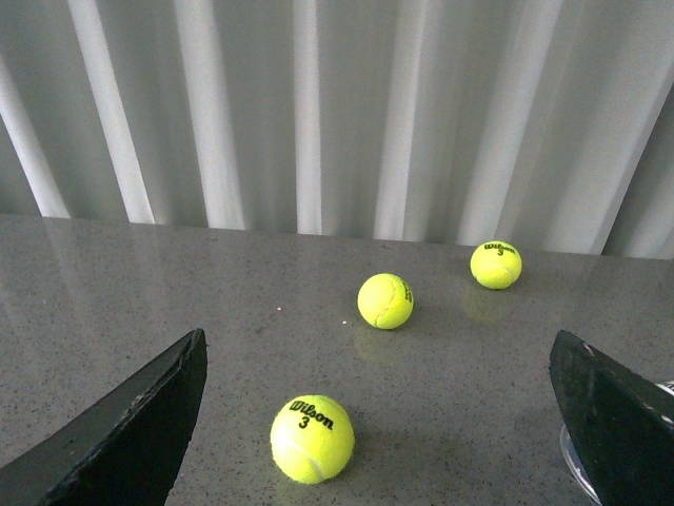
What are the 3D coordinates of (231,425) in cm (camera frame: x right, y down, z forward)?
(-9.8, 15.4, 38.9)

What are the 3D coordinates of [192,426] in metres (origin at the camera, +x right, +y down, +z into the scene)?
(-0.032, 0.037, 0.092)

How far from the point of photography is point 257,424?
15.40 inches

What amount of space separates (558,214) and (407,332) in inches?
14.92

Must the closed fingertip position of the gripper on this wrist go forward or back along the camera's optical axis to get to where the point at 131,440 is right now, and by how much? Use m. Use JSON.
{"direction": "back", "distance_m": 0.032}

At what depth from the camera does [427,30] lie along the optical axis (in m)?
0.540

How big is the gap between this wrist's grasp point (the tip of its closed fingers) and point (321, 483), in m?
0.292

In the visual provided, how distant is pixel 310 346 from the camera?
48.5 cm

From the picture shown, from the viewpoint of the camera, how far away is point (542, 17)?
52.6 cm

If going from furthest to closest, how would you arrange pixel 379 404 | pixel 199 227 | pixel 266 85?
pixel 199 227 → pixel 266 85 → pixel 379 404

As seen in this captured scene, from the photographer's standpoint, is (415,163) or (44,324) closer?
(44,324)

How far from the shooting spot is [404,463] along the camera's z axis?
36.4 cm

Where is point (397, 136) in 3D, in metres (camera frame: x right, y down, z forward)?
(0.091, -0.183, 0.628)

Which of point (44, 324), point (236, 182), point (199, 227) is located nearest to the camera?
point (44, 324)

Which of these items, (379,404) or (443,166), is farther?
(443,166)

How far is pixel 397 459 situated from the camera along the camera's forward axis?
1.202ft

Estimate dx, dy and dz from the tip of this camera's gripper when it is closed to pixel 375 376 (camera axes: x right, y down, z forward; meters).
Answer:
(0.033, 0.104, 0.347)

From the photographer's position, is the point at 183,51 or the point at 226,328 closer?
the point at 226,328

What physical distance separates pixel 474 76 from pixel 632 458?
606mm

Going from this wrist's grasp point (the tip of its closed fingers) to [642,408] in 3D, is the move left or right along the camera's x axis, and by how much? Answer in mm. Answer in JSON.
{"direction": "right", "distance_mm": 45}

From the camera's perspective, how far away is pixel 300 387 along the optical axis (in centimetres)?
43.2

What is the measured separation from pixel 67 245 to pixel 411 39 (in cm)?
59.5

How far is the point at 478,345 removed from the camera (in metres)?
0.502

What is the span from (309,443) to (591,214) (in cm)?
60.1

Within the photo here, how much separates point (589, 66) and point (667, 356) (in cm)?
39.1

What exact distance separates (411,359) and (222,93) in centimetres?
44.8

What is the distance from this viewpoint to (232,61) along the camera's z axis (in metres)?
0.585
